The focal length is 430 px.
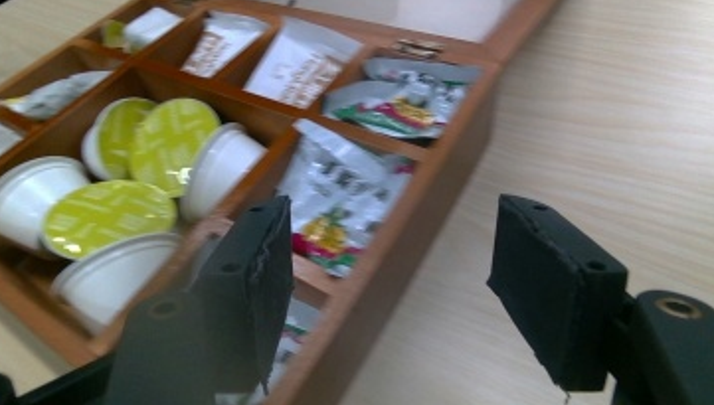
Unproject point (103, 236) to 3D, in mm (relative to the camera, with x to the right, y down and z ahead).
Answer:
(-109, 15, 184)

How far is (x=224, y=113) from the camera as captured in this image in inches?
8.80

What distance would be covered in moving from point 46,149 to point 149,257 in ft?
0.354

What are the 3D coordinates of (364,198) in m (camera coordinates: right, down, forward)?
(0.003, -0.002, 0.173)

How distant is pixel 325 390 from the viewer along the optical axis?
14.6 cm

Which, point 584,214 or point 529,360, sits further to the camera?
point 584,214

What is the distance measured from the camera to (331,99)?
199mm

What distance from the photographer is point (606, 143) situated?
8.94 inches

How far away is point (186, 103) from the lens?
0.735 ft

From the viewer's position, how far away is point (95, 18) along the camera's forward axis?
0.410 meters

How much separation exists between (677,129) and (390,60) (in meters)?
0.157

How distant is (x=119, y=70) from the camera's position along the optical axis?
9.66 inches

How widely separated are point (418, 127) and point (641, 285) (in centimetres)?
11.6

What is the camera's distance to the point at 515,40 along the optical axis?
0.720 ft

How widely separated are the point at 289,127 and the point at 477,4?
0.200m

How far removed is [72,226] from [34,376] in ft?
0.240

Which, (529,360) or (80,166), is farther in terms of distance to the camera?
(80,166)

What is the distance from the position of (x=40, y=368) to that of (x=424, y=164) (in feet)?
0.644

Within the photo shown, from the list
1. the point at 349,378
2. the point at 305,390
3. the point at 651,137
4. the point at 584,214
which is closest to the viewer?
the point at 305,390

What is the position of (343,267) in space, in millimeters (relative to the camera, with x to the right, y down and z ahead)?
(-5, 23, 152)

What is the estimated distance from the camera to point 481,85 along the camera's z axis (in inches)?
7.53

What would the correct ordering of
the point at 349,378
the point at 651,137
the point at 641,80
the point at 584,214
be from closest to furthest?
the point at 349,378, the point at 584,214, the point at 651,137, the point at 641,80

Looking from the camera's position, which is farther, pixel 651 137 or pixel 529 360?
pixel 651 137
